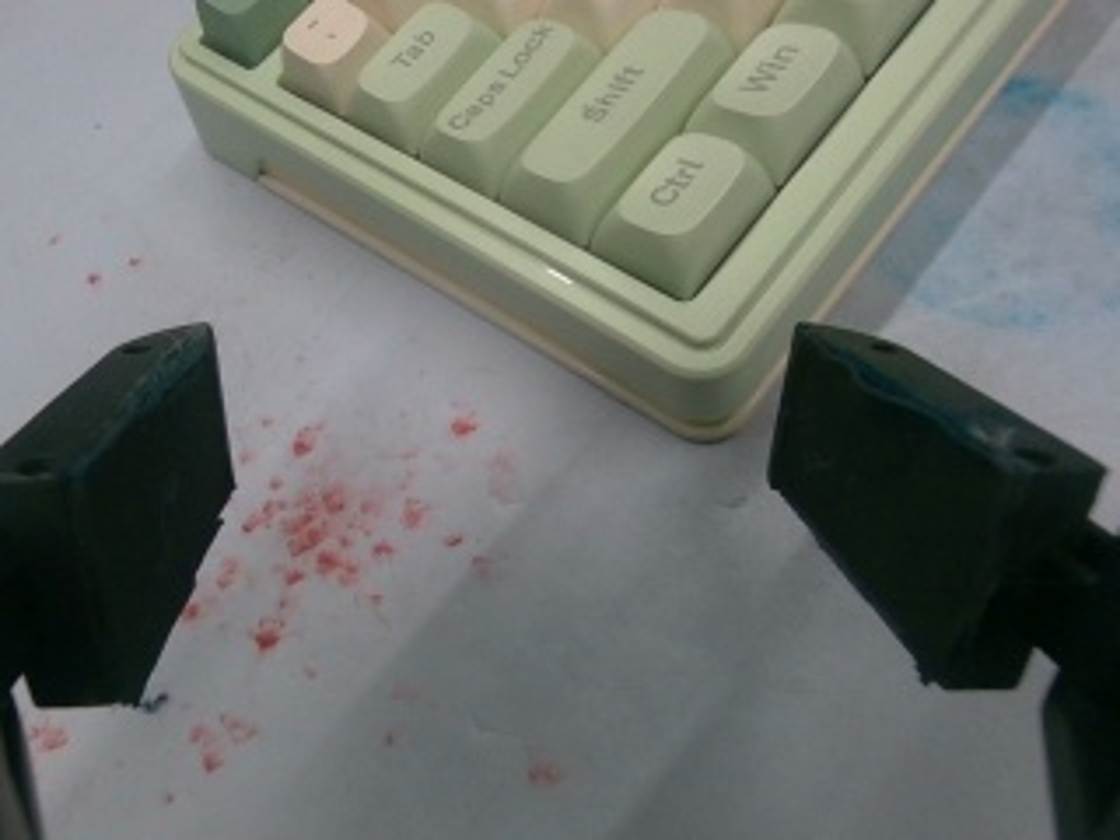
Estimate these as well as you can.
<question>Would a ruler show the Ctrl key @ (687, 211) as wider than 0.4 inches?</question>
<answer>yes</answer>
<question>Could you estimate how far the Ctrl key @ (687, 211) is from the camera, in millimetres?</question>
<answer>106 millimetres from the camera.</answer>
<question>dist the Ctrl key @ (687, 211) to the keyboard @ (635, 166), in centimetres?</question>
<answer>~1.5 centimetres</answer>
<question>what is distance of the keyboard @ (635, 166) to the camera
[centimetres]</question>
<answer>Estimated at 11.6 centimetres.</answer>
